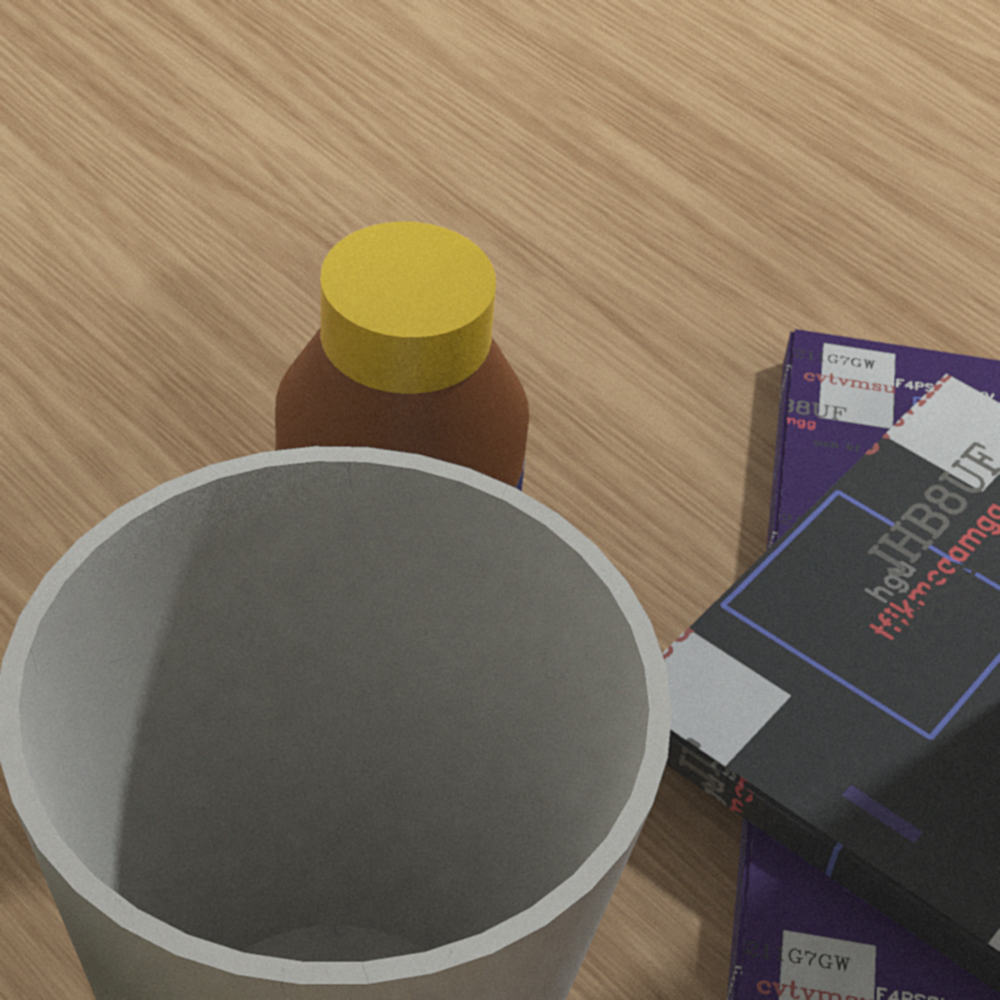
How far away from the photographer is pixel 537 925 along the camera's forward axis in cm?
25.2

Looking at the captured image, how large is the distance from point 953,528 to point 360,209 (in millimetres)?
178

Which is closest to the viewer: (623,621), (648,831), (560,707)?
(623,621)

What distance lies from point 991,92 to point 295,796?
1.074ft

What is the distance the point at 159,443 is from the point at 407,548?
0.16 m

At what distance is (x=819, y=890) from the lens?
37.6cm

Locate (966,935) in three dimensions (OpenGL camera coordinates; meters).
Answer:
(0.083, -0.077, -0.362)

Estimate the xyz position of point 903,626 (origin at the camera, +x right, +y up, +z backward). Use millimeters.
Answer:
(81, -25, -409)

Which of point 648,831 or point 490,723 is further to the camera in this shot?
point 648,831

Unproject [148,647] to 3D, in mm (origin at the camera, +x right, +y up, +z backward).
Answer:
(-53, -22, -309)

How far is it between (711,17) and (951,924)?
12.28 inches

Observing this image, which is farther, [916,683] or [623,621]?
[916,683]

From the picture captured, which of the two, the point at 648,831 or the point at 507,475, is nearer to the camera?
the point at 507,475

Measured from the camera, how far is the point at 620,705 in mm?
290

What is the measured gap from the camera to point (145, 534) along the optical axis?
0.30 metres

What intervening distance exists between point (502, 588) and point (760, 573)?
11.8cm

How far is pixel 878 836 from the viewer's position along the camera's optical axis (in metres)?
0.37

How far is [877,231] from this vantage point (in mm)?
527

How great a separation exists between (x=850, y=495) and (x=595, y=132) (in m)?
0.16

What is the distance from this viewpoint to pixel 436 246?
355 mm

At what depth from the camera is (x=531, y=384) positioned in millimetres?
480

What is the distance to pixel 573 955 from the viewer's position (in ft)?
0.91

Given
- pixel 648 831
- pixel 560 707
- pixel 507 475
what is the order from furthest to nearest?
pixel 648 831, pixel 507 475, pixel 560 707
